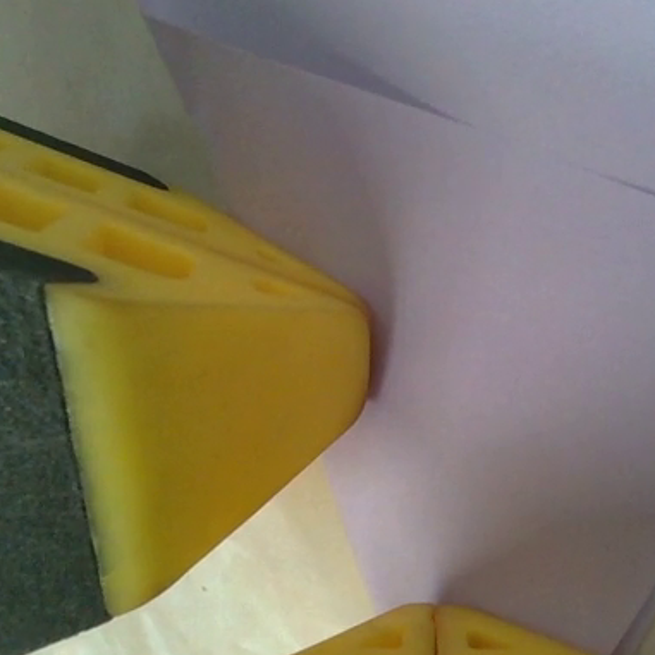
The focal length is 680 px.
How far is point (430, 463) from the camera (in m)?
0.090
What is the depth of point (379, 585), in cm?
9.9
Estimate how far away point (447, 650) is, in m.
0.077
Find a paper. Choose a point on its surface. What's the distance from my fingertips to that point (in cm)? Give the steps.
Where the fingertips would meet: at (434, 641), depth: about 9.3 cm
Paper: at (588, 334), depth: about 7.6 cm
Ahead = object depth - fingertip depth = 7.6 - 9.3 = -1.7 cm
Right of the fingertips: about 1.7 cm
Down from the fingertips: about -4.1 cm
Straight-line distance = sqrt(ahead^2 + right^2 + down^2) = sqrt((-1.7)^2 + 1.7^2 + (-4.1)^2) = 4.8 cm
